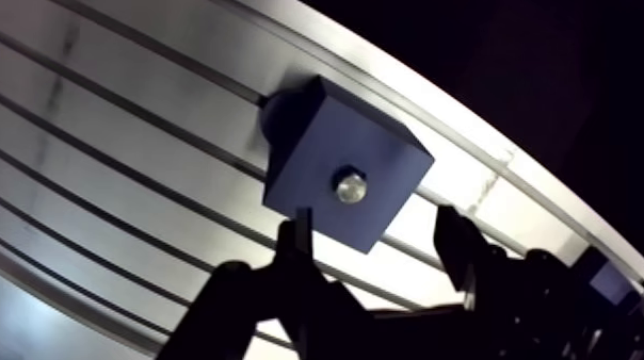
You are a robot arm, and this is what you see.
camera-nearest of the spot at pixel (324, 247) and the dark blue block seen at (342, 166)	the dark blue block seen at (342, 166)
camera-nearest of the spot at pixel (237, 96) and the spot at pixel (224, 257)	the spot at pixel (237, 96)
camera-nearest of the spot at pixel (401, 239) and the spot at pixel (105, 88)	the spot at pixel (105, 88)
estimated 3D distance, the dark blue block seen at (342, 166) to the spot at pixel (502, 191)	7 in
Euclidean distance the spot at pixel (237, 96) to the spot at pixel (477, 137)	7 in
